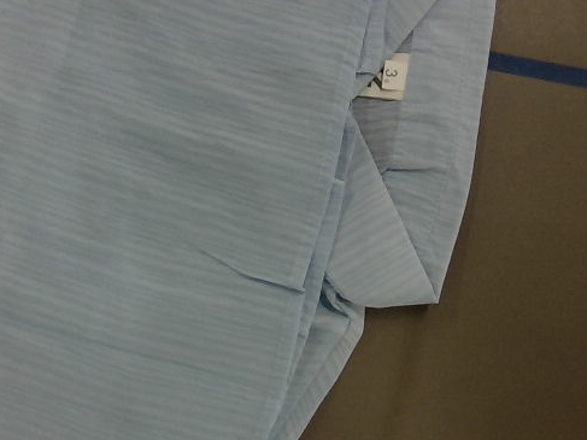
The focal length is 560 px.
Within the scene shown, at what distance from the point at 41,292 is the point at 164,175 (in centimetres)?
8.6

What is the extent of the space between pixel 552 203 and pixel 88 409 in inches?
10.08

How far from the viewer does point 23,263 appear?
288mm

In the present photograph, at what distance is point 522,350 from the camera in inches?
10.92

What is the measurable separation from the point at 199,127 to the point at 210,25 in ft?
0.17

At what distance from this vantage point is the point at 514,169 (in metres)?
0.28

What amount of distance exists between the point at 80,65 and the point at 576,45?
258 millimetres

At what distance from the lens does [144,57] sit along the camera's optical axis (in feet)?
0.95

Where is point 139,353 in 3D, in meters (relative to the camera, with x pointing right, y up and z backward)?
(-0.077, -0.067, -0.282)

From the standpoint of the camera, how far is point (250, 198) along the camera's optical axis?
0.28m

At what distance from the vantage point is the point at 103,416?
0.28m

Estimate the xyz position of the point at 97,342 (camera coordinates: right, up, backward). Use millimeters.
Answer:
(-99, -62, -283)

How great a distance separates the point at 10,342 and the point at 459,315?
0.746 feet

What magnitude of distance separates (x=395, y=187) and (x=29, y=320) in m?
0.20

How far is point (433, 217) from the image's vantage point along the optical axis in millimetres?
281

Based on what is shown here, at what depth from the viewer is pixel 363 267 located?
27.8cm

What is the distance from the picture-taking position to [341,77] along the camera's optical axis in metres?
0.29

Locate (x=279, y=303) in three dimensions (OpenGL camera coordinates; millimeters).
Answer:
(-7, -42, -279)
